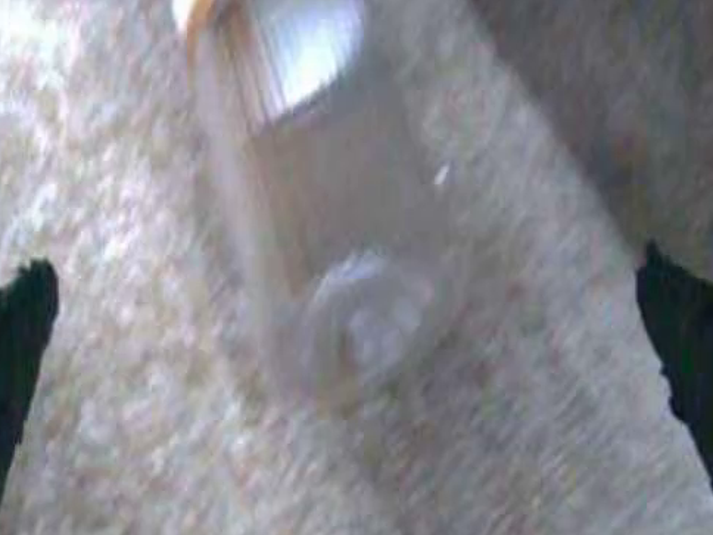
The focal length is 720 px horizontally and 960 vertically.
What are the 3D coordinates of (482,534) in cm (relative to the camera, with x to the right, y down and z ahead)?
(3.2, 5.2, 18.8)

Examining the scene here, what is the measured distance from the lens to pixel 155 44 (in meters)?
0.226

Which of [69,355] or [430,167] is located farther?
[430,167]

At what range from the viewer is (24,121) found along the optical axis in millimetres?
197

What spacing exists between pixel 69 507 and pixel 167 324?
4.3 cm

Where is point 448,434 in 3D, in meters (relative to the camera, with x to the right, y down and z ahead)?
(0.024, 0.034, 0.198)

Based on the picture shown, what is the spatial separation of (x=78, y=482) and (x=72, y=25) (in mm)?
113

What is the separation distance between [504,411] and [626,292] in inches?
2.56

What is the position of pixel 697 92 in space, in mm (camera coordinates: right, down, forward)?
(140, -54, 313)

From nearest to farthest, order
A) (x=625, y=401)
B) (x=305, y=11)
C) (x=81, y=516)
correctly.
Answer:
(x=81, y=516)
(x=305, y=11)
(x=625, y=401)

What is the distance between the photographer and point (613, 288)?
24.4 centimetres

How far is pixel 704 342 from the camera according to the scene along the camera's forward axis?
4.39 inches

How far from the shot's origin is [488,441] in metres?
0.201

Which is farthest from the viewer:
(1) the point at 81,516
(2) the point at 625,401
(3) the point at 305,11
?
(2) the point at 625,401

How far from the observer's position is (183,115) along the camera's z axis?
0.217 m

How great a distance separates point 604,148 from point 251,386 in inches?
6.26

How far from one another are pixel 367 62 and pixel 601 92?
0.136m

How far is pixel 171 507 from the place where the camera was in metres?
0.165

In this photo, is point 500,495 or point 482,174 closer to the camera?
point 500,495

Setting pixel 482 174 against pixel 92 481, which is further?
pixel 482 174

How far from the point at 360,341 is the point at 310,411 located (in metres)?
0.023

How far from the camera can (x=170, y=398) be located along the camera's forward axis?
6.93 inches

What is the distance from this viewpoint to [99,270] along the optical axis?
185 millimetres
